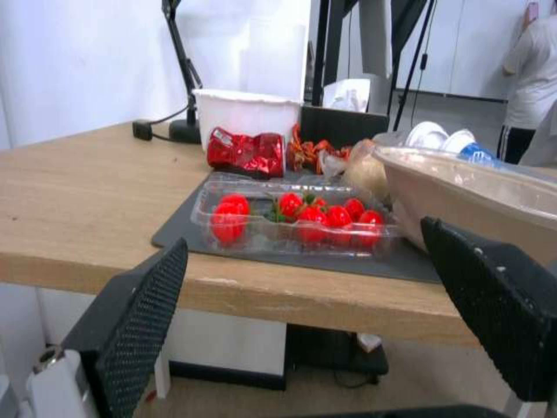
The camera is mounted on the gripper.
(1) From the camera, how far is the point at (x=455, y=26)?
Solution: 230.0 centimetres
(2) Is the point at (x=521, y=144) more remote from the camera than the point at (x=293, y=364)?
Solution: yep
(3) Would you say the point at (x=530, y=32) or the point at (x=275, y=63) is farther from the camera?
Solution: the point at (x=530, y=32)
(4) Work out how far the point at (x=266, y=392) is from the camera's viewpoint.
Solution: 105.8 centimetres
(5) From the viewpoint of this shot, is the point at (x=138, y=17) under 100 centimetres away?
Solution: yep
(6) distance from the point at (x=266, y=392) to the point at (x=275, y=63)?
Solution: 86.1 centimetres
